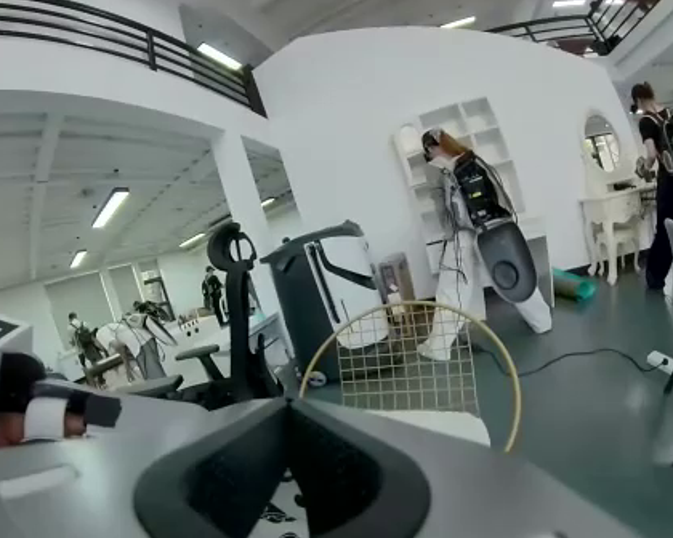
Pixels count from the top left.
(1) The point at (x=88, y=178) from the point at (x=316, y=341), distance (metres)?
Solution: 3.046 metres
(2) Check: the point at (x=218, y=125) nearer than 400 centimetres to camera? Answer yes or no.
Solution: yes
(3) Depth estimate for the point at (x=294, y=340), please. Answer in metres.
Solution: 1.584 metres
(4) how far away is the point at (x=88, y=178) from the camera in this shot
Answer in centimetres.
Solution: 179.1 centimetres
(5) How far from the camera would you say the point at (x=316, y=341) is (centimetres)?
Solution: 154.9 centimetres
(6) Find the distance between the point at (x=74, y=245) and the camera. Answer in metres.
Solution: 3.086 metres
